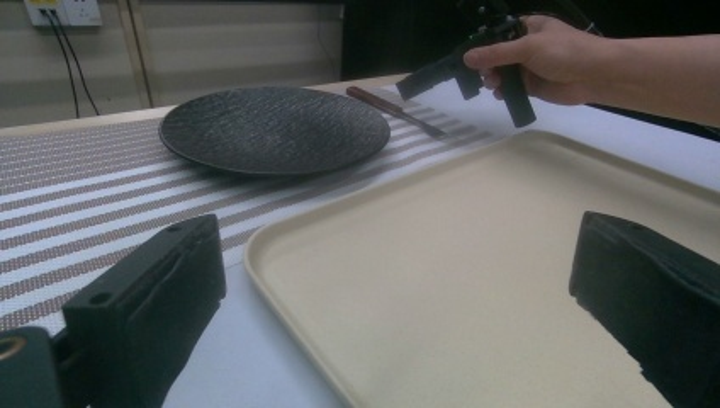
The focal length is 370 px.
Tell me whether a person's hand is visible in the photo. Yes, a hand is visible at the upper right.
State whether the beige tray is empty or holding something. Empty
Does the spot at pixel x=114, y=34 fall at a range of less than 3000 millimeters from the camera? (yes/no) yes
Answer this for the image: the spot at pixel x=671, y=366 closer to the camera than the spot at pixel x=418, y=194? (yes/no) yes
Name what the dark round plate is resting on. A striped placemat
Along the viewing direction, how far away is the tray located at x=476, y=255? 244 millimeters
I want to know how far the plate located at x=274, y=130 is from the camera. 373 millimeters
